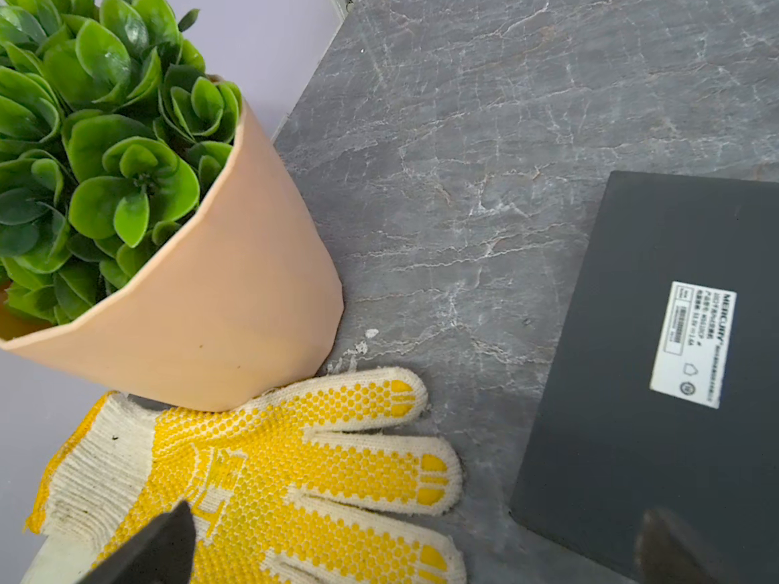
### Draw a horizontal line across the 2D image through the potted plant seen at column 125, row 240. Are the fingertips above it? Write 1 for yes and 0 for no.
0

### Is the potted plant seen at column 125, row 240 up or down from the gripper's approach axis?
Up

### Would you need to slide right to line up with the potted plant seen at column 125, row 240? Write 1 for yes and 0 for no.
0

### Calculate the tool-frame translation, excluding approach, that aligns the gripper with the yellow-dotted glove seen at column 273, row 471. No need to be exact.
64 mm left, 95 mm down

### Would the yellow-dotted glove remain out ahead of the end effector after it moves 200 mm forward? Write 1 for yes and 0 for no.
0

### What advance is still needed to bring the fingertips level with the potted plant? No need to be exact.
Roughly 91 mm

